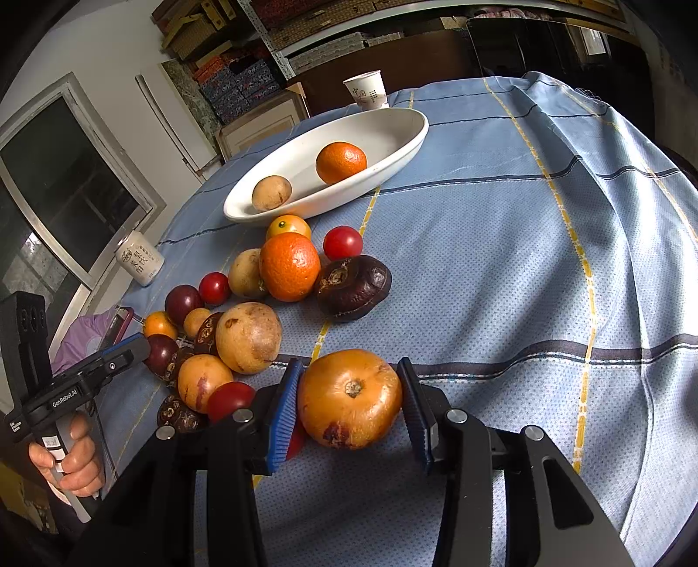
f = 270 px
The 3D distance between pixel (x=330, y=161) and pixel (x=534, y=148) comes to 8 in.
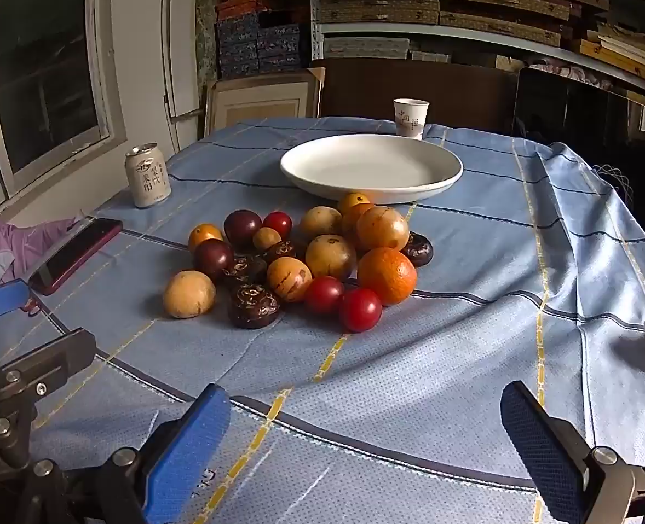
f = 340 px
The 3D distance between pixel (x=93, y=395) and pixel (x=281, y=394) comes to 6 in.
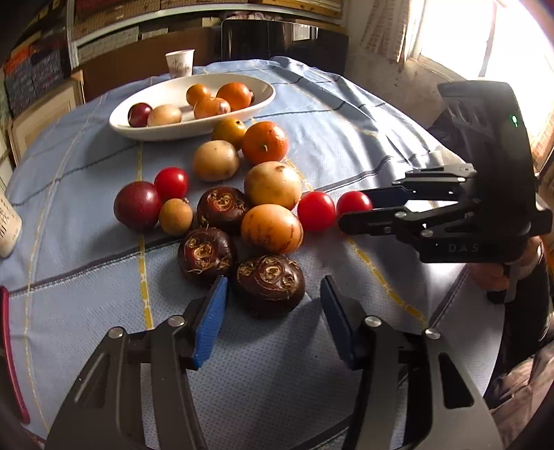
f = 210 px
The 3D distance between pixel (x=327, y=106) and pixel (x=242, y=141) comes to 10 in.
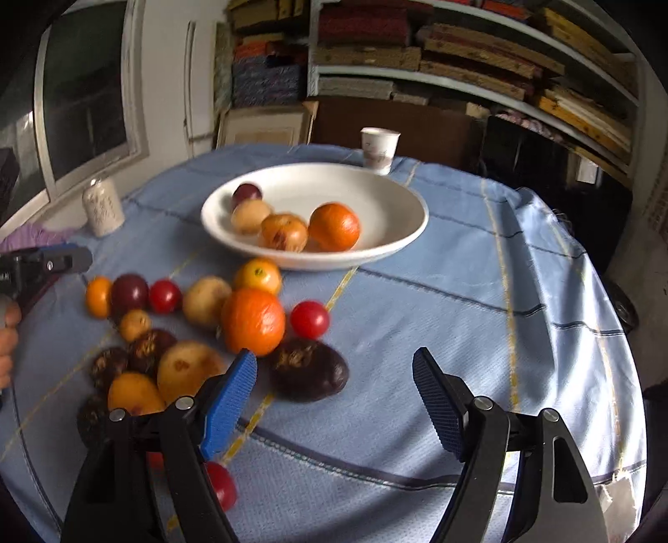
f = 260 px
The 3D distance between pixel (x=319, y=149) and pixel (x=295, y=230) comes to 18 in.
